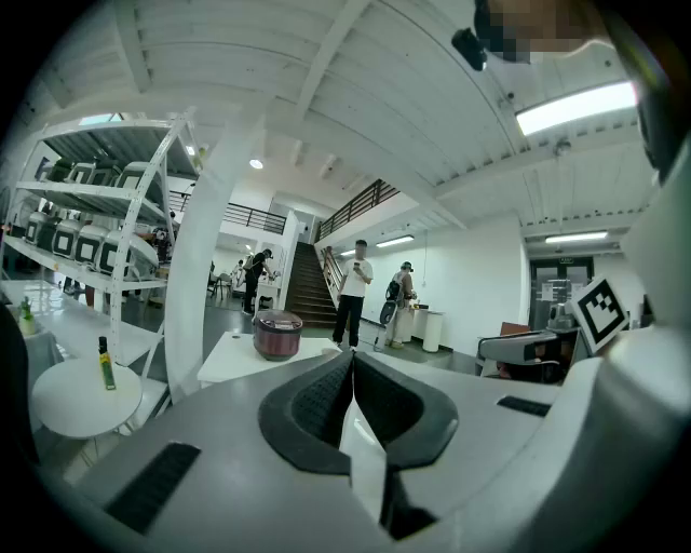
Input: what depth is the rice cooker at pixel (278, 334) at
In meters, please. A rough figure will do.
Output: 0.7 m
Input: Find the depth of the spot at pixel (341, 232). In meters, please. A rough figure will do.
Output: 4.8 m
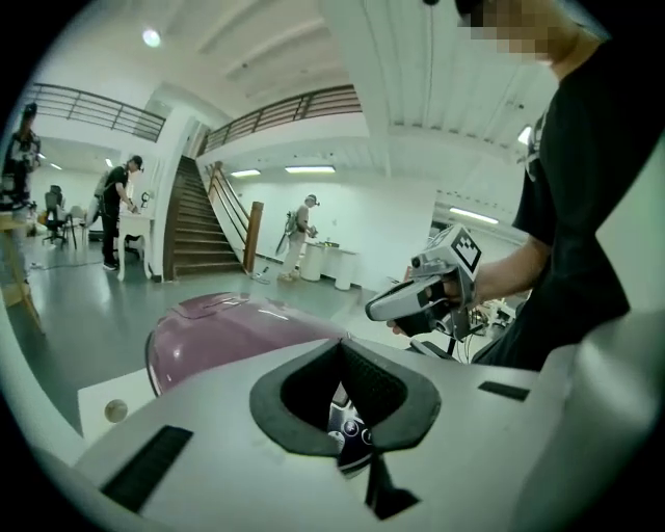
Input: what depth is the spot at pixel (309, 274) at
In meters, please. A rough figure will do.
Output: 3.2 m
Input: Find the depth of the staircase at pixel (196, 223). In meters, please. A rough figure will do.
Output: 2.4 m
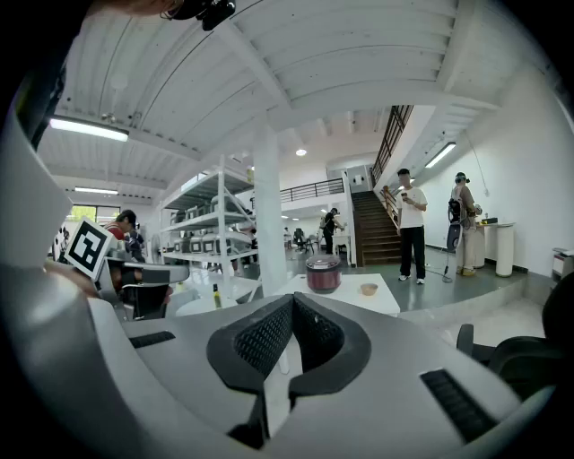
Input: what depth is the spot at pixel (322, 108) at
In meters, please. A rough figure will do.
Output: 1.3 m
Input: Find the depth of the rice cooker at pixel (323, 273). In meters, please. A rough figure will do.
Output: 0.8 m
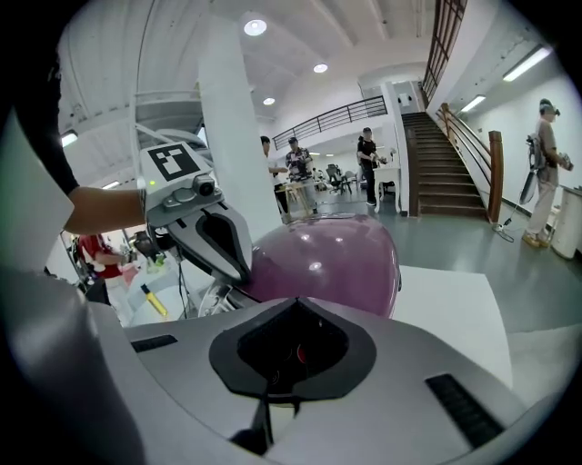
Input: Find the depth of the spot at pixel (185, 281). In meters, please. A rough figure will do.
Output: 0.7 m
